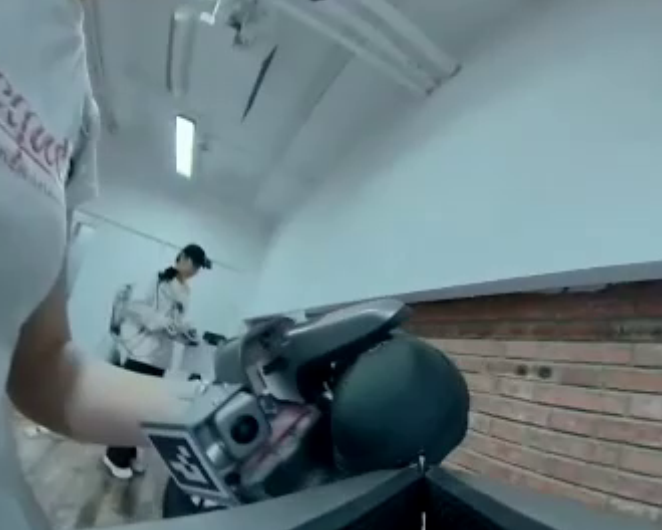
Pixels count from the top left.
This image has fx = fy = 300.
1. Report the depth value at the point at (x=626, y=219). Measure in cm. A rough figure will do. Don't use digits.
Forty-seven centimetres.
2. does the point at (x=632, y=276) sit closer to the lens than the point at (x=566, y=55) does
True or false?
True.
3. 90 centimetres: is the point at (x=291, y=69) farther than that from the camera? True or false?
True.
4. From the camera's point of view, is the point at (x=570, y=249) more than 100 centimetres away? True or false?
False.
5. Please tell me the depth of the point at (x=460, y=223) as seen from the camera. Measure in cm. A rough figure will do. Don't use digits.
Ninety-nine centimetres.
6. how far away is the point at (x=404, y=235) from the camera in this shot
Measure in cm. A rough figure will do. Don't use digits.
One hundred twenty-eight centimetres.
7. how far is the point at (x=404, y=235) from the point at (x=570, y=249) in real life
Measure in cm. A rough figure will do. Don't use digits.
Seventy-five centimetres.
